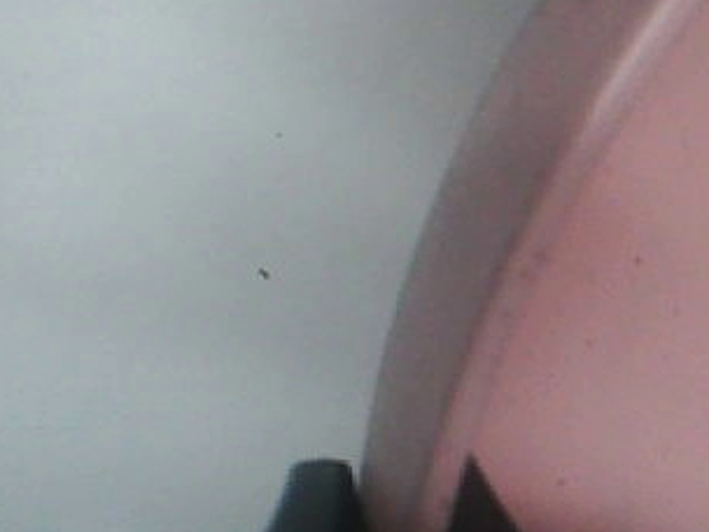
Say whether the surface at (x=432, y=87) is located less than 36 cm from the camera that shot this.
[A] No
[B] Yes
B
